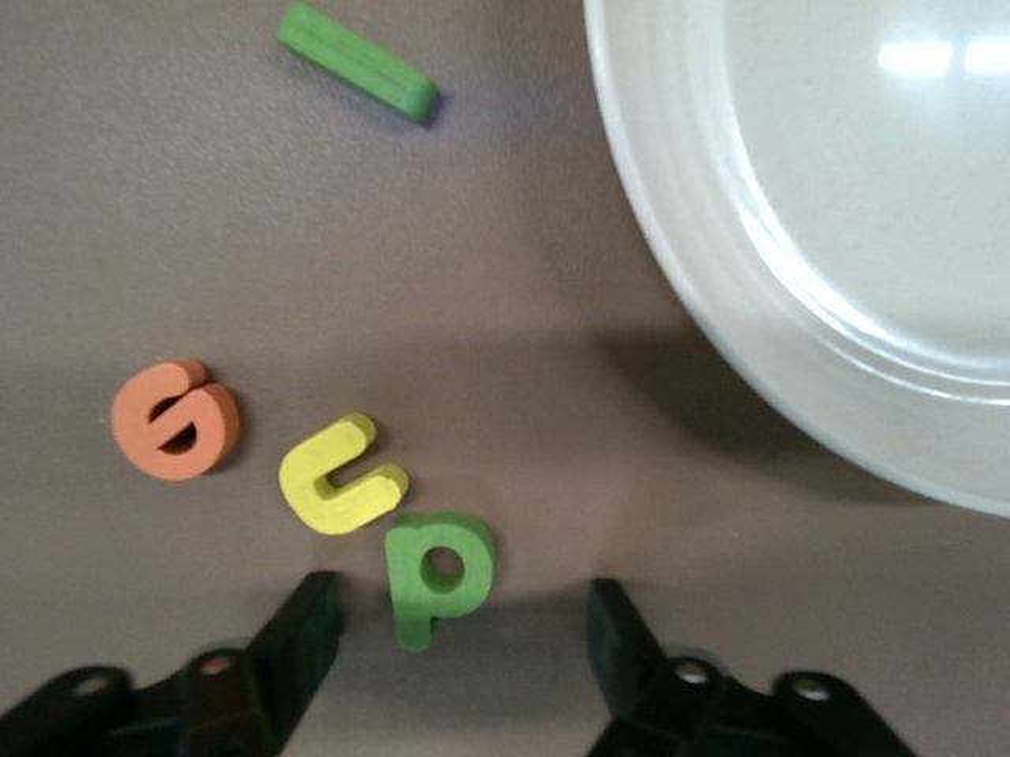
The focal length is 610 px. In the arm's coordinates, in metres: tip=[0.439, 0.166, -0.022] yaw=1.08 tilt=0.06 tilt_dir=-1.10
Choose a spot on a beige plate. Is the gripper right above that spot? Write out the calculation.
Beige plate: pixel (884, 237)
Spot straight below the gripper: (468, 603)
Error right in the image ≈ 0.089 m
Error up in the image ≈ 0.093 m
Image right, in the arm's axes = (cos(yaw), sin(yaw)) = (cos(1.08), sin(1.08)) = (0.471, 0.882)
Image up, in the arm's axes = (-sin(yaw), cos(yaw)) = (-0.882, 0.471)
Move = error right × image right + error up × image up = 0.089 × (0.471, 0.882) + 0.093 × (-0.882, 0.471) = (-0.040, 0.122) m
New position = tip + move = (0.439, 0.166) + (-0.040, 0.122) = (0.399, 0.288) m
Distance to move = √((-0.040)² + 0.122²) = 0.128 m
Lined up (within 0.02 m)? 0.128 ≥ 0.02, so no
